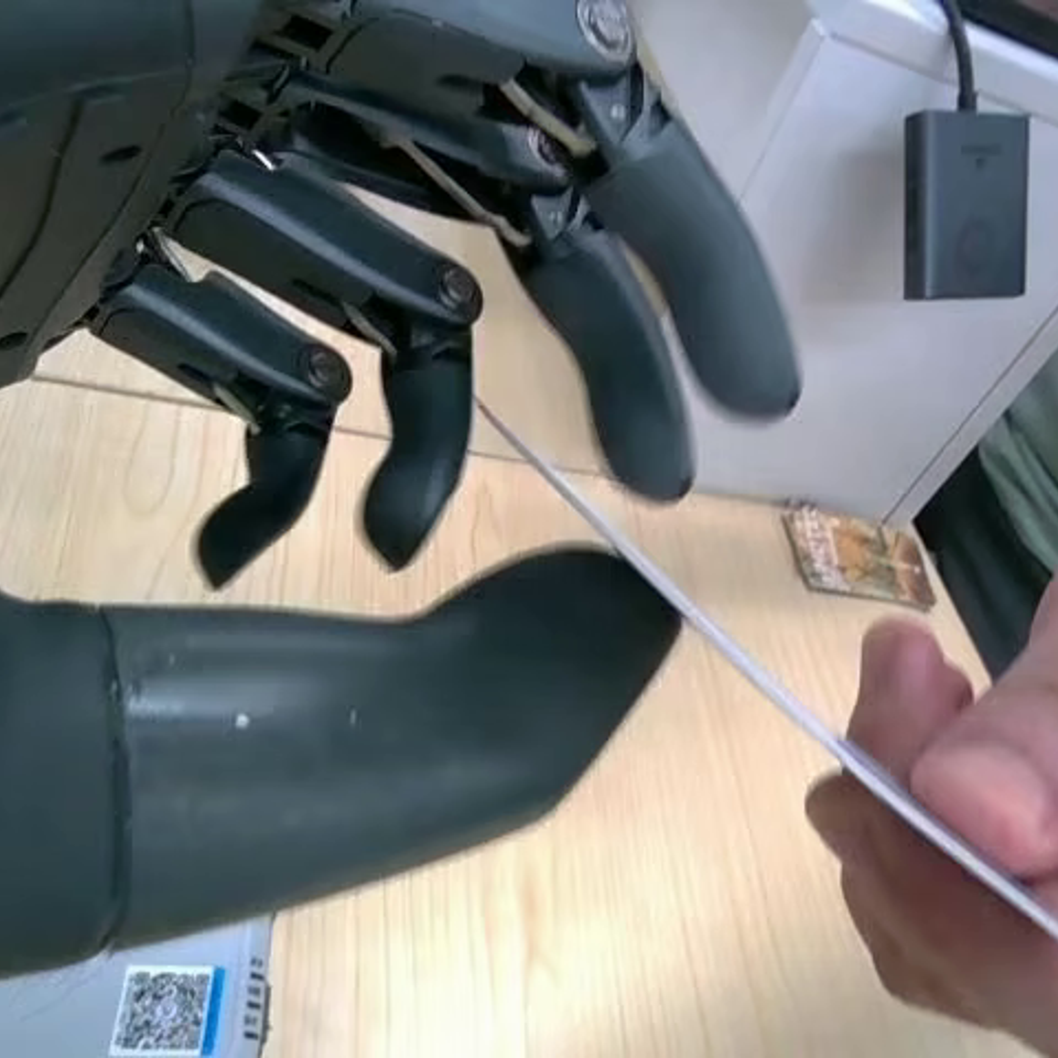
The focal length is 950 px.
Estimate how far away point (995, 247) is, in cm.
32.7
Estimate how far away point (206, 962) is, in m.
0.239
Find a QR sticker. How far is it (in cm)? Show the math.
Location: (166, 1001)
Edge pixels: (120, 1011), (214, 1011)
Size in pixels = 214 - 120 = 94 px
Real size ≈ 2.2 cm
Depth = focal length · real size / size in pixels = 950 · 2.2 / 94 = 22.2 cm
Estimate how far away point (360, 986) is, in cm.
27.1
